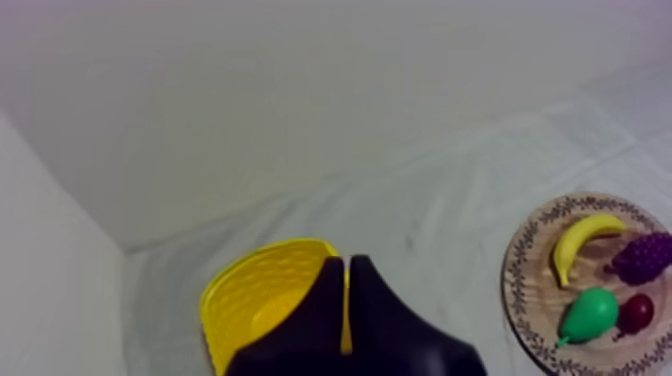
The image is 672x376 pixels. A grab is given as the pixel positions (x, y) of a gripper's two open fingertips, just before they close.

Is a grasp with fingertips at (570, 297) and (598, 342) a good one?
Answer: Yes

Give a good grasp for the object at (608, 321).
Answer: [[581, 287], [591, 344]]

